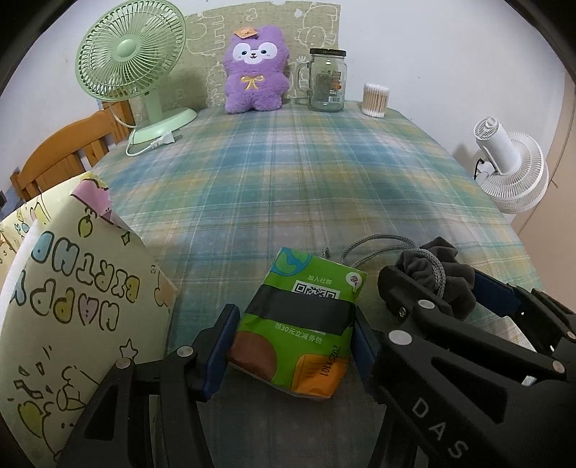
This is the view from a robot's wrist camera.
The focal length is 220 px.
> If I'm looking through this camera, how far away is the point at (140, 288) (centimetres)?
Its depth is about 8.9 cm.
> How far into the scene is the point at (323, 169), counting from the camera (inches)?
Roughly 8.9 in.
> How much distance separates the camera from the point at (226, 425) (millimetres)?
Looks like 86 mm.
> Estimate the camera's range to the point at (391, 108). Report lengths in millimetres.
Approximately 456 mm.
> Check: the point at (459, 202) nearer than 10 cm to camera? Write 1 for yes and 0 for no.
0
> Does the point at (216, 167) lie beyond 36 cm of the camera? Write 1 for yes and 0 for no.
0
